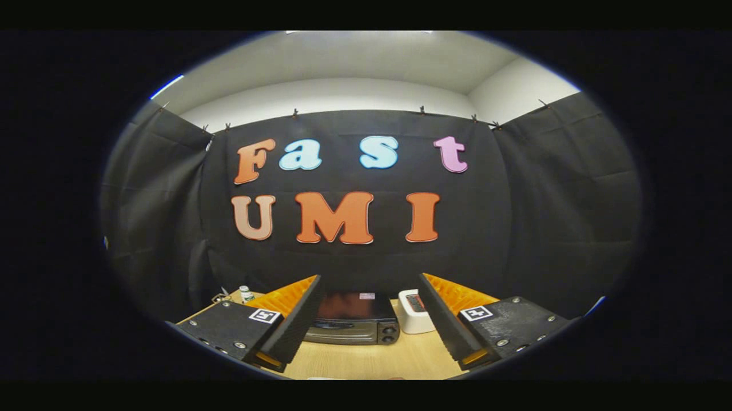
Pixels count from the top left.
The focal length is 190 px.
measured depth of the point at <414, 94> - 1.416 m
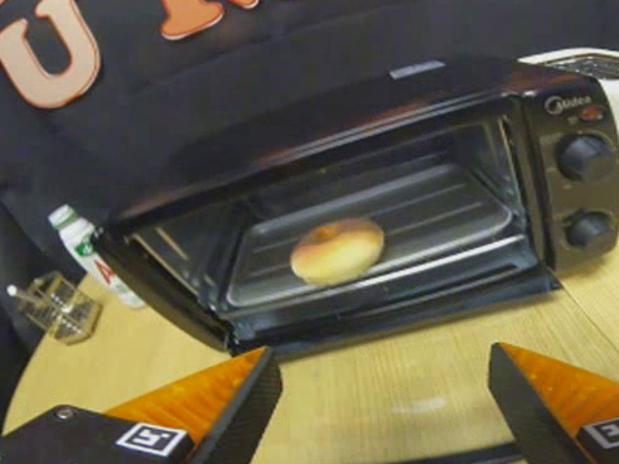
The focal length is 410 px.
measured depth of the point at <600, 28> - 0.555 m
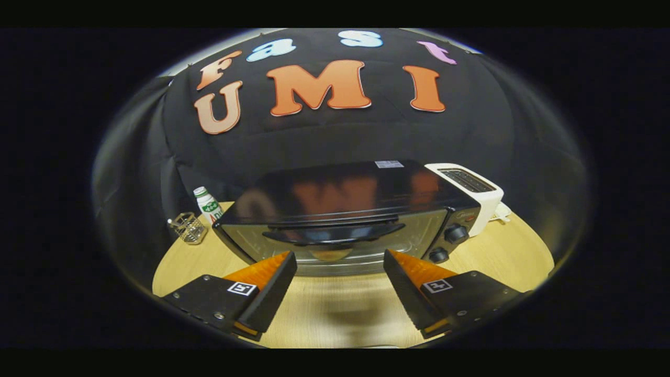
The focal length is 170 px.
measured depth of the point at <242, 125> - 0.620 m
